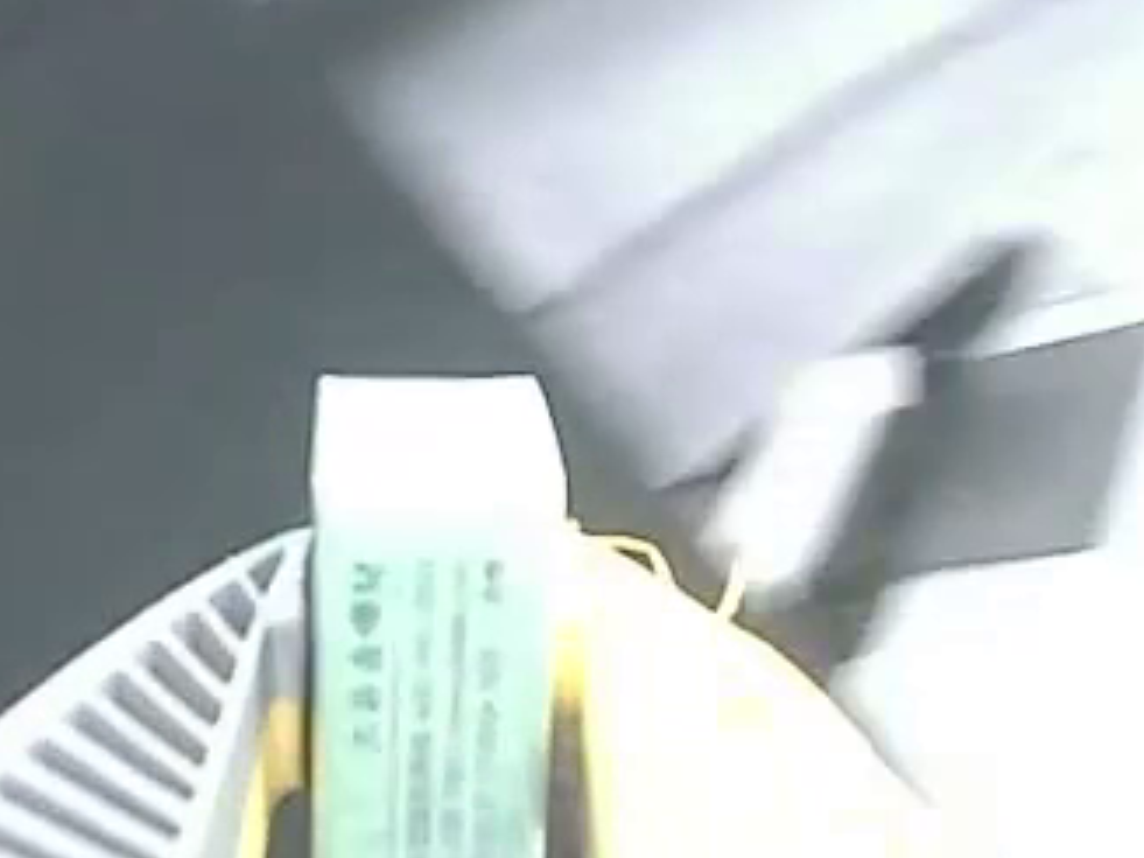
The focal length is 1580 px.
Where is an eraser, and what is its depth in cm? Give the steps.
Pixel: (428, 807)
Opposite edges: (309, 727), (550, 736)
Span in pixels = √((550 - 309)² + (736 - 727)²) = 241 px
Actual span ≈ 1.8 cm
Depth = focal length · actual span / span in pixels = 1580 · 1.8 / 241 = 11.8 cm
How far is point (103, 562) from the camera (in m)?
0.36
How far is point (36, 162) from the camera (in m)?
0.38
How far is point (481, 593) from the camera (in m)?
0.11
